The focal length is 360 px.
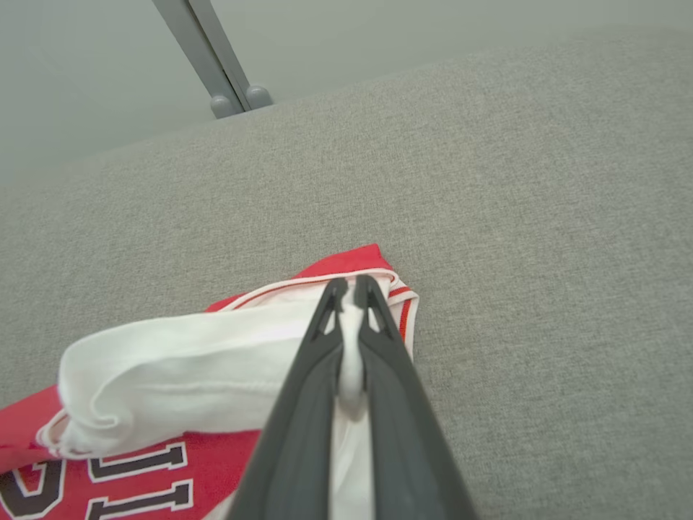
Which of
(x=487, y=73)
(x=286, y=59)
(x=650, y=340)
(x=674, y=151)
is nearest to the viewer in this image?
(x=650, y=340)

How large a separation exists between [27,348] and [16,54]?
57.1 centimetres

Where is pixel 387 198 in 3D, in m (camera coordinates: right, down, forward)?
(0.028, -0.042, 0.246)

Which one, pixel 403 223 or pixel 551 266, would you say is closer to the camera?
pixel 551 266

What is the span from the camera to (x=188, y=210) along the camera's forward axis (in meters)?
0.28

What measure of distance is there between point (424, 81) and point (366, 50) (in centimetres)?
31.5

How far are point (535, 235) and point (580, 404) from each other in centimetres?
9.4

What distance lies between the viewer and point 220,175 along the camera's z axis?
29.6 cm

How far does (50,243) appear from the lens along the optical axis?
0.974 feet

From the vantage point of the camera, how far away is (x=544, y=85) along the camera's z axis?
0.28 m

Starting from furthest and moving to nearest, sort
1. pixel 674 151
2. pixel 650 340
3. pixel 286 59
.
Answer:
1. pixel 286 59
2. pixel 674 151
3. pixel 650 340

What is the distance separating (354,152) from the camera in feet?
0.91

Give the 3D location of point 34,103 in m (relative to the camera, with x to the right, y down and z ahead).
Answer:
(-0.557, -0.279, 0.601)

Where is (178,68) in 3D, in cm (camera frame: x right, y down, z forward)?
(-27.8, -31.7, 57.6)

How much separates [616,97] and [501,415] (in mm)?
249

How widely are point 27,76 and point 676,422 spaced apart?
0.88 m

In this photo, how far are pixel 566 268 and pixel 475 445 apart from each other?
10.7 centimetres

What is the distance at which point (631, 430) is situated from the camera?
15.7 centimetres

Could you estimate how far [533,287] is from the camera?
0.20 metres

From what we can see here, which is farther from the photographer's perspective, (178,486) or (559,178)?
(559,178)

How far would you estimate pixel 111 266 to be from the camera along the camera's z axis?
0.26m

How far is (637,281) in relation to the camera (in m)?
0.19

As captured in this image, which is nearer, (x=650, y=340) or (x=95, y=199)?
(x=650, y=340)
